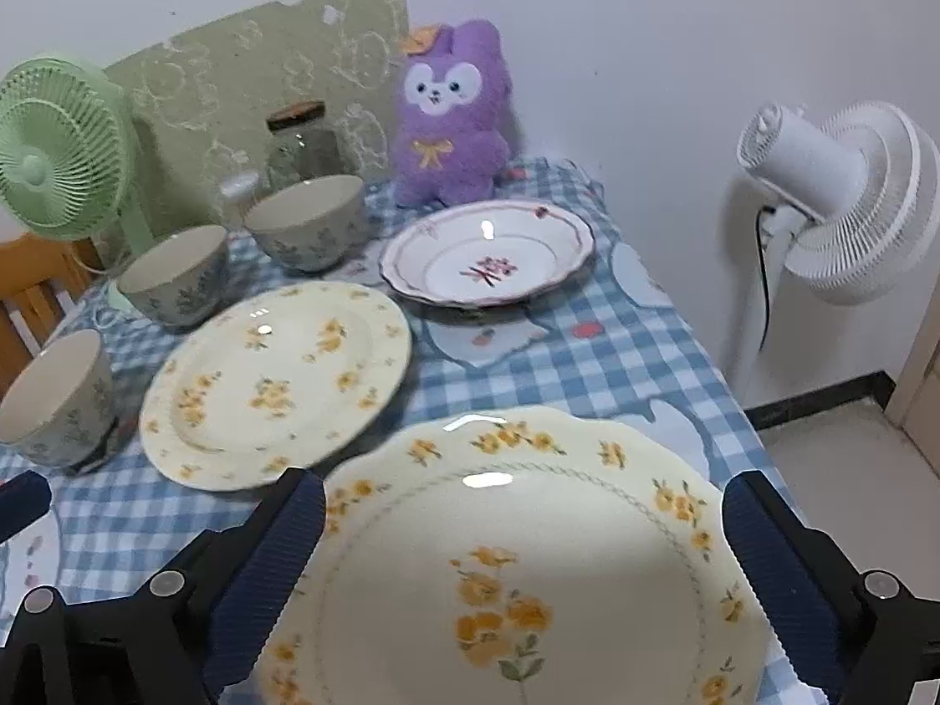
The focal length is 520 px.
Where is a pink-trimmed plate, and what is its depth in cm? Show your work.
Location: (487, 253)
Edges: (382, 273), (592, 235)
Size in pixels = sqrt((592 - 382)^2 + (273 - 235)^2) = 213 px
Physical size: about 17.4 cm
Distance = focal length * physical size / size in pixels = 520 * 17.4 / 213 = 42.5 cm
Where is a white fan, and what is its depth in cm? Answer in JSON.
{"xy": [859, 186], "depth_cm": 52.4}
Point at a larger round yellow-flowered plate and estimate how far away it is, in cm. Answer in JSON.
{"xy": [273, 385], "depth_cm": 34.5}
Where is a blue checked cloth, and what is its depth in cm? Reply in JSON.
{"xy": [599, 348], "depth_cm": 35.1}
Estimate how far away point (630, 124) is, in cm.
66.2
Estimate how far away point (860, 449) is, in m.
1.065
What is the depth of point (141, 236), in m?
0.508
